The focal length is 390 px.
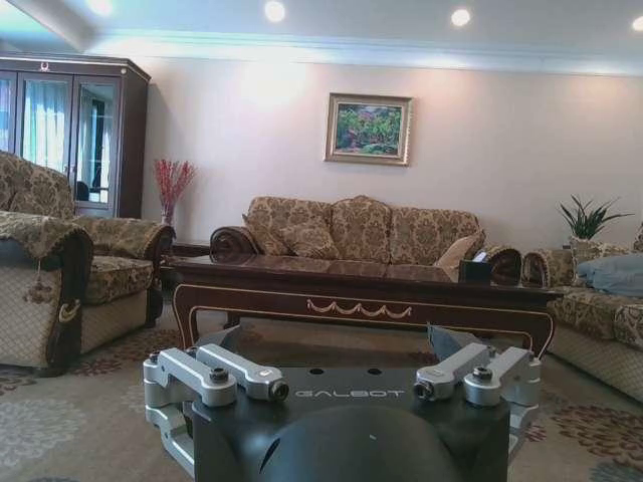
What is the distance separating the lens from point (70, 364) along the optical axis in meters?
1.765

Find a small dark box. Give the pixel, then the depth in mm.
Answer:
(475, 272), 1851 mm

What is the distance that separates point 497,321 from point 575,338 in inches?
31.79

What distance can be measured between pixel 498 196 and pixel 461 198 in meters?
0.341

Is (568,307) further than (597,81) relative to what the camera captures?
No

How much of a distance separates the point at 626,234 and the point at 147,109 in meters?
4.699

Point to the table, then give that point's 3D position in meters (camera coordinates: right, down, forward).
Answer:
(353, 291), at (0.157, 0.208, 1.712)

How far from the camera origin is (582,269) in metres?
2.210

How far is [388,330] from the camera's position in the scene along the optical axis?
8.658 ft

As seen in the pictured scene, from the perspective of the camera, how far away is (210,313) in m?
2.913

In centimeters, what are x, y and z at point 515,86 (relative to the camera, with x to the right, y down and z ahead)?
(185.0, -146.3, 363.7)

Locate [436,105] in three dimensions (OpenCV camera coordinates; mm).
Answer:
(1121, -1296, 3685)

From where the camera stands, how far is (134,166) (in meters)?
3.702

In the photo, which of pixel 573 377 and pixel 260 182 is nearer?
pixel 573 377

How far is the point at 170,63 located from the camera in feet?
12.529

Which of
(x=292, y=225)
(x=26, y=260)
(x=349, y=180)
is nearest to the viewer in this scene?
(x=26, y=260)

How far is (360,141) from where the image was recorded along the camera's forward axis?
12.262 feet

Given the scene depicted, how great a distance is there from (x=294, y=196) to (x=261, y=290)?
2.170 m

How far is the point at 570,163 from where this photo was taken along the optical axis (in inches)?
142.13
